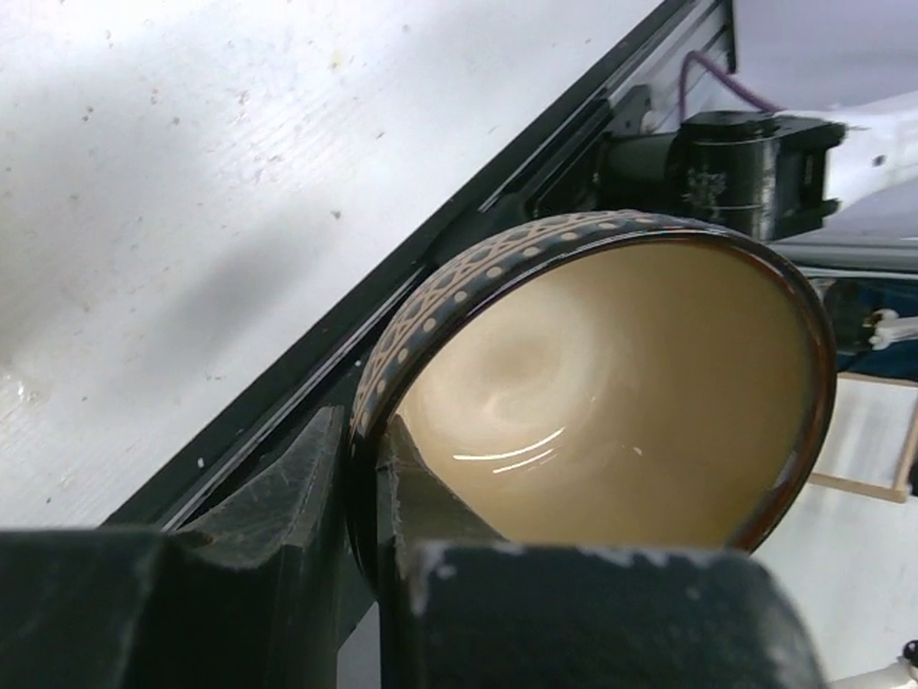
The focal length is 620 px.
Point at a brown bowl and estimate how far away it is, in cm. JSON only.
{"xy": [603, 372], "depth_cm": 16.6}
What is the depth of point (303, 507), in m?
0.09
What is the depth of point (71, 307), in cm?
22.6
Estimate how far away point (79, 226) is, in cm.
22.4
